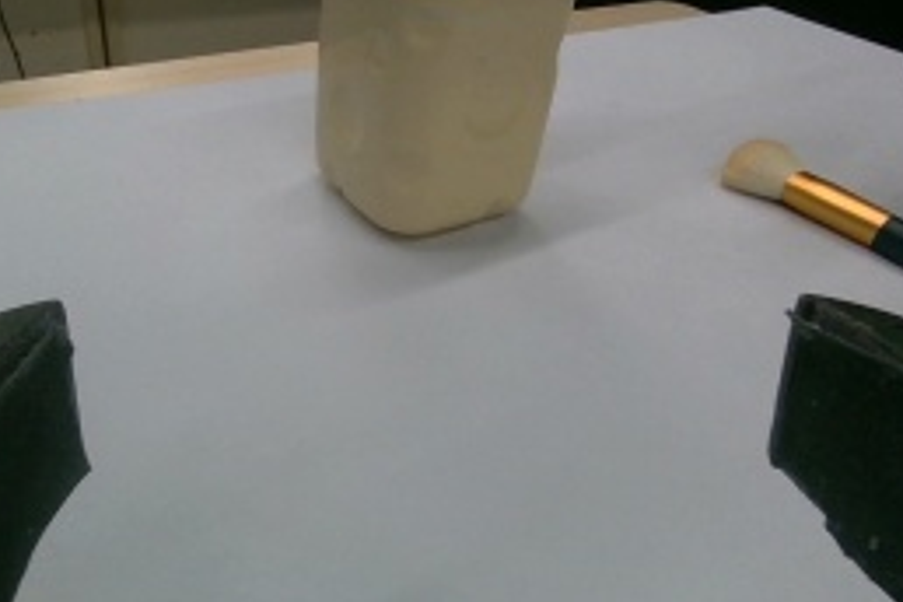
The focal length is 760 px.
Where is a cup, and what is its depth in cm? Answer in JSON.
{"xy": [442, 71], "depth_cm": 27.5}
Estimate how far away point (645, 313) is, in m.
0.294
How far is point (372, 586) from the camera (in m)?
0.192
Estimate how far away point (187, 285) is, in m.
0.291
